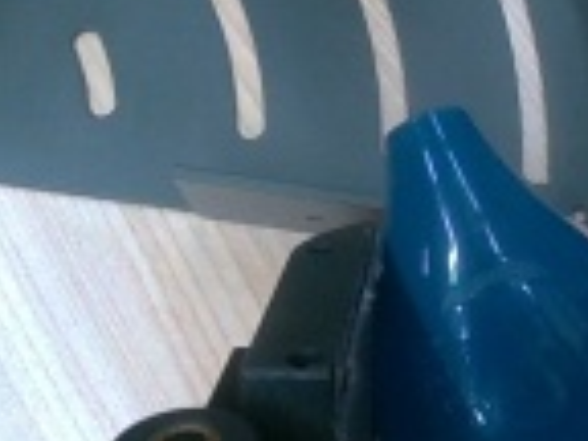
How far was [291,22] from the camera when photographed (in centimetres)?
25.9

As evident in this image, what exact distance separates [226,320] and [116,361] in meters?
0.030

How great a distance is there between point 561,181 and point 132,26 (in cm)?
12.8

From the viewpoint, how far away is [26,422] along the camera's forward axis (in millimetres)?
239

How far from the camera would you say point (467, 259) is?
0.096 meters

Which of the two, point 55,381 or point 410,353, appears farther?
point 55,381

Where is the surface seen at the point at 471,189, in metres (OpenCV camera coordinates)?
(0.021, -0.004, 0.101)

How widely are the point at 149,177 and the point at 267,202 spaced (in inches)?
1.86

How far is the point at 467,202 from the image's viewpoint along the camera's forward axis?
10.0 centimetres

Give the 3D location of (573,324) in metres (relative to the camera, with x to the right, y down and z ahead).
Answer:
(0.030, 0.011, 0.090)

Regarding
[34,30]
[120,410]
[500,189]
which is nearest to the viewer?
[500,189]

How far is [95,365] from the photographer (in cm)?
24.1

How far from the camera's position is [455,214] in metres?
0.100

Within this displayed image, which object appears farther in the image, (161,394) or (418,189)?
(161,394)

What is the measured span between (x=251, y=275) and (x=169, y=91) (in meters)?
0.056

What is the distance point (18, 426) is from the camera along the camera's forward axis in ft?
0.785

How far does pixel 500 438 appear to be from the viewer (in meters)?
0.090

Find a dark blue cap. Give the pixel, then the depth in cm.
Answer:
(508, 365), 9.0 cm
